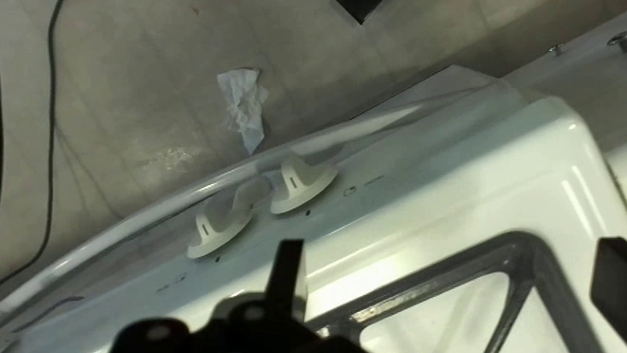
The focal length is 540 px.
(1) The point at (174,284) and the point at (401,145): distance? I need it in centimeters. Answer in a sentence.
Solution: The distance from the point at (174,284) to the point at (401,145) is 18.9 cm.
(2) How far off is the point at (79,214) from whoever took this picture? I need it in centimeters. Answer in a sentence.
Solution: Along the camera's viewing axis, the point at (79,214) is 149.7 cm out.
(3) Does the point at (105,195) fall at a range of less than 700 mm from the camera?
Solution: nope
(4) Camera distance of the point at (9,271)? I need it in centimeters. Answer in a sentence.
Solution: Measured from the camera, the point at (9,271) is 154.6 cm away.
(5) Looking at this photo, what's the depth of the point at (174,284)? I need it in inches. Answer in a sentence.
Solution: The point at (174,284) sits 15.2 in from the camera.
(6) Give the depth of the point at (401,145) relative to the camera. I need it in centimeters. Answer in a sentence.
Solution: The z-distance from the camera to the point at (401,145) is 38.2 cm.
